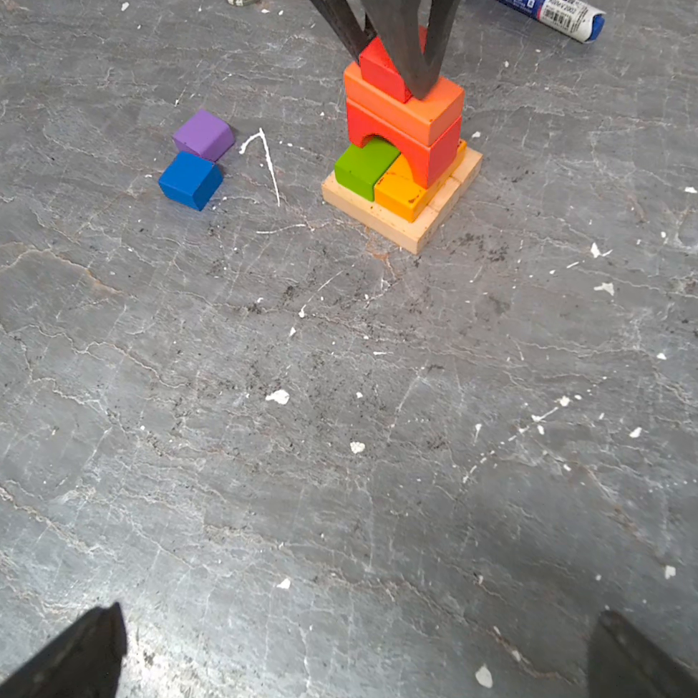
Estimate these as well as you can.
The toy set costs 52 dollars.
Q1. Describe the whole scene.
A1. Colourful blocks are stacked on a pale wooden base on a worn grey surface, with dark gripper fingers at the top of the stack. A purple block and a blue block lie off to the left. Part of a blue and white cylindrical item with a barcode shows at the top right.

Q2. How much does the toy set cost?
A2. 52 dollars

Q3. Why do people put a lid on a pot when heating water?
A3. A lid keeps heat in, so the water boils sooner.

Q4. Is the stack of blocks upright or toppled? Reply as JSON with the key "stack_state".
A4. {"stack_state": "upright"}

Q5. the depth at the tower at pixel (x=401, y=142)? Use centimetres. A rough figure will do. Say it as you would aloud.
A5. twenty-seven centimetres

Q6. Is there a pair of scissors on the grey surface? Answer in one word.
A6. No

